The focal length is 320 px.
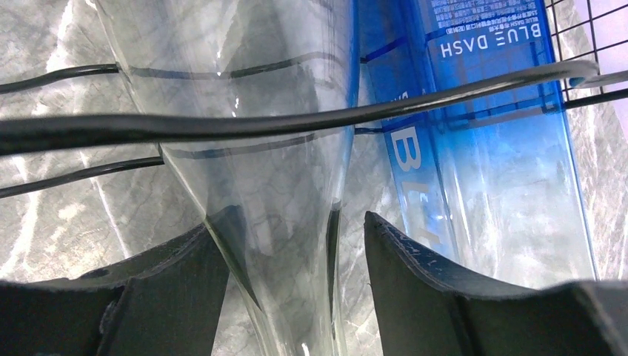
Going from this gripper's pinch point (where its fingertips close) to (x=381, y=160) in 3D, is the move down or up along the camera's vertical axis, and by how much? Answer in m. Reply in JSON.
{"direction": "up", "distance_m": 0.029}

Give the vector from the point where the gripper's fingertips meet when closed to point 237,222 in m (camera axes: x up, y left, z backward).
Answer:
(-0.002, 0.029, -0.001)

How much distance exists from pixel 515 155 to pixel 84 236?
0.583ft

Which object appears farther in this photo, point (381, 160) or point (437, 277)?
point (381, 160)

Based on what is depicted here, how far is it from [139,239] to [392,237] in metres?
0.11

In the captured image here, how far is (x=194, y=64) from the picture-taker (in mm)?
147

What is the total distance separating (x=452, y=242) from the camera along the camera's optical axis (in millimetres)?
130

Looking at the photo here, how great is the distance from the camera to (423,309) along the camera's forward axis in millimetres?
70

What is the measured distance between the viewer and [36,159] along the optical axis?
4.80 inches

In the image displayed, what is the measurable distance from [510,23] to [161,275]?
147 millimetres

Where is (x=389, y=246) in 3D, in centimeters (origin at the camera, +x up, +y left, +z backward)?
(-2.1, -2.4, -10.2)

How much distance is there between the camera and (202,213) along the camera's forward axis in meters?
0.14

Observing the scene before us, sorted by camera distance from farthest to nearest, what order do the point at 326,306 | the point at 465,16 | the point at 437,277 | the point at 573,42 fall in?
the point at 573,42 → the point at 326,306 → the point at 465,16 → the point at 437,277

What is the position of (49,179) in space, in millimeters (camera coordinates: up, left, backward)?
(0, 102, -123)

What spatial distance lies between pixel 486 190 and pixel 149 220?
0.14 meters

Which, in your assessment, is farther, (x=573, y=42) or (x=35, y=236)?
(x=573, y=42)

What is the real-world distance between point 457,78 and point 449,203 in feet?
0.16

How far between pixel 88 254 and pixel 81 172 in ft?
0.11

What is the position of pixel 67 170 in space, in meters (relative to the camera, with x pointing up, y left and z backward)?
(0.004, 0.098, -0.126)

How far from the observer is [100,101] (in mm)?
131

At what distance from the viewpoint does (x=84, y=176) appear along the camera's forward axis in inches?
5.02

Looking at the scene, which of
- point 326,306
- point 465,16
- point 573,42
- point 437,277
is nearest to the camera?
point 437,277

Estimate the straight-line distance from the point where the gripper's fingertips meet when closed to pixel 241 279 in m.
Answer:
0.04

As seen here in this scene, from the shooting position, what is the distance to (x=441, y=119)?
0.13 m

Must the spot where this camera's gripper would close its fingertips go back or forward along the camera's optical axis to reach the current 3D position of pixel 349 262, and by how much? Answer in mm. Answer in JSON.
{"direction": "forward", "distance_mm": 32}

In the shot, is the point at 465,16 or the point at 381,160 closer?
the point at 465,16

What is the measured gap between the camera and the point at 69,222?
0.13 meters
